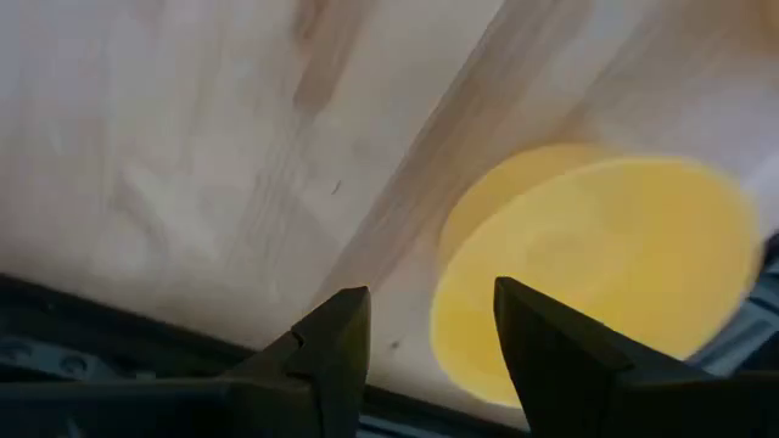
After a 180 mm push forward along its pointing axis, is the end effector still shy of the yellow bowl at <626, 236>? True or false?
False.
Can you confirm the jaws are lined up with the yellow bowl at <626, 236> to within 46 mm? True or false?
False.
